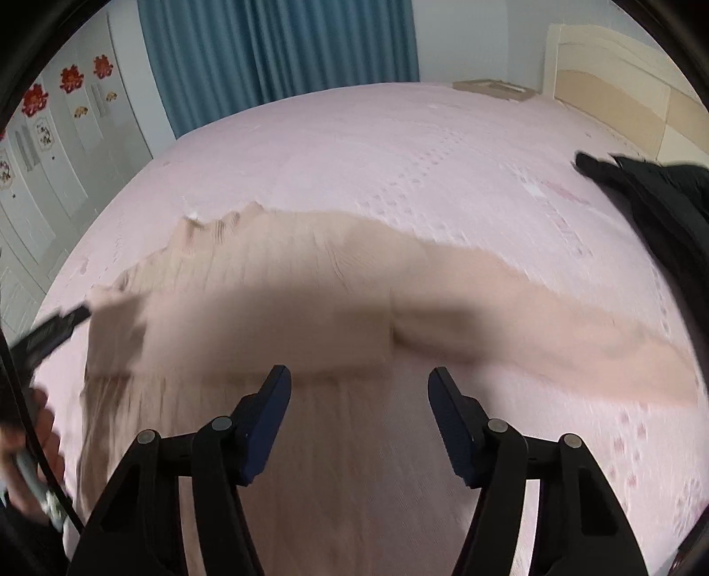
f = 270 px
What is the direct line distance between the beige knit sweater at (266, 284) and point (383, 350)?
Roughly 12.5 cm in a straight line.
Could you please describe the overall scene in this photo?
A light beige-pink long-sleeved garment is laid out on a pale pink bed, with one sleeve stretched out to the right and black gripper fingers in the foreground. Blue curtains hang behind the bed, and a cream headboard and some black fabric are on the right. On the left, a hand holds another dark device near the garment, in front of light-coloured doors with red decorations.
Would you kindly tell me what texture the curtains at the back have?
The curtains hang in vertical folds.
